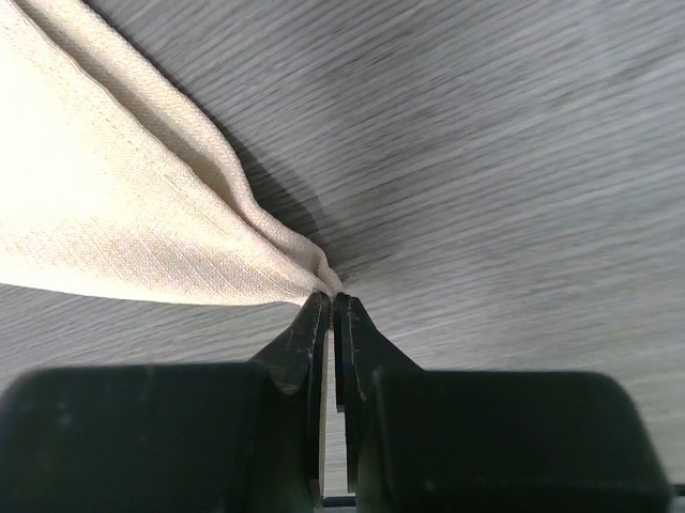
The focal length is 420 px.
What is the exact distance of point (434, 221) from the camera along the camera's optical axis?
0.139 metres

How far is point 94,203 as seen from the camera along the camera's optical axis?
0.160 m

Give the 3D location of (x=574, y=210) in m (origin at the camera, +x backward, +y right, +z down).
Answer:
(-0.126, 0.070, -0.014)

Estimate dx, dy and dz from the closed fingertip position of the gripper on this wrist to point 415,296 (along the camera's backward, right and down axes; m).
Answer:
(-0.008, 0.030, -0.003)

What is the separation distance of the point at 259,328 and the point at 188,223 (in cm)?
5.8

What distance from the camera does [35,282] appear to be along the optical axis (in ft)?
0.611

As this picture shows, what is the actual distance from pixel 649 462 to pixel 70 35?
16.7 cm

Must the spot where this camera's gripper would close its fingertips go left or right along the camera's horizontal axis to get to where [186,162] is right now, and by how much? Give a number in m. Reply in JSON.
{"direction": "left", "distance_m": 0.051}

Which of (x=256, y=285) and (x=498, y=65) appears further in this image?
(x=256, y=285)

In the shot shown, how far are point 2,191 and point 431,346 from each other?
0.187 meters

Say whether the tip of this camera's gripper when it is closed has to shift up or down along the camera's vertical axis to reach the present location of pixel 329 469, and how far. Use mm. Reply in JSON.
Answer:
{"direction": "down", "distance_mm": 104}

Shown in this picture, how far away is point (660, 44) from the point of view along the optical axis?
0.100 meters

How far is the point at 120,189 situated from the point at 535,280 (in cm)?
15.1

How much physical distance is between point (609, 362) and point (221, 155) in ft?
0.520

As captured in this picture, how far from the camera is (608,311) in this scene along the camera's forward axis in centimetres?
14.3

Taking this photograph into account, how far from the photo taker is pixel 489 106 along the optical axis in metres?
0.116

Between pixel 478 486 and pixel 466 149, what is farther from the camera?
pixel 466 149

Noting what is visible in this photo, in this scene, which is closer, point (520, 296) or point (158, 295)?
point (520, 296)

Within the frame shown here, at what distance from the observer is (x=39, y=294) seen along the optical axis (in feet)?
0.676

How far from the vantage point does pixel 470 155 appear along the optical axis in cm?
12.4

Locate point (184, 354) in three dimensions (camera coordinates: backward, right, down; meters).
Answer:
(-0.207, -0.079, 0.049)

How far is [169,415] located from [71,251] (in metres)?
0.173

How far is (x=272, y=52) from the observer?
12.0cm

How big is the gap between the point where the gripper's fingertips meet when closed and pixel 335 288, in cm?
0.8

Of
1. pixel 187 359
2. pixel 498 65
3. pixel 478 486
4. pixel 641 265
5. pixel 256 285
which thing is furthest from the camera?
pixel 187 359

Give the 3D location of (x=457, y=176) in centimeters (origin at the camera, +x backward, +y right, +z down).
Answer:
(-12.9, 3.5, -2.4)

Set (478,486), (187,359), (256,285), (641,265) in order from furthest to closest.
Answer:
1. (187,359)
2. (256,285)
3. (641,265)
4. (478,486)
